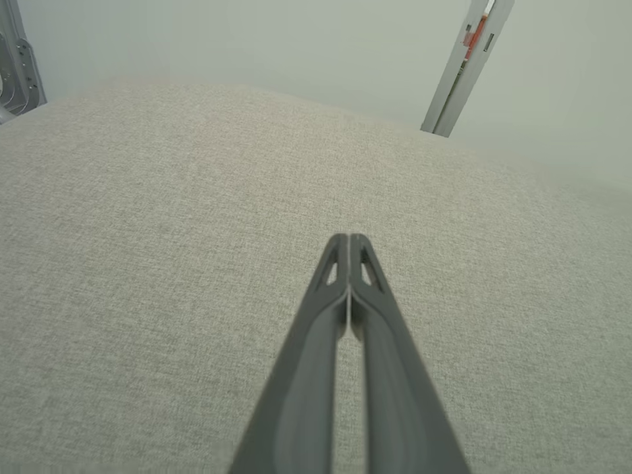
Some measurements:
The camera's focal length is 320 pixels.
Comparing the point at (213, 219) with the point at (324, 357), the nearer to the camera is the point at (324, 357).
The distance between the lens and the point at (427, 47) is 65 cm.
The point at (312, 305) has a depth from the camera of 8 cm.
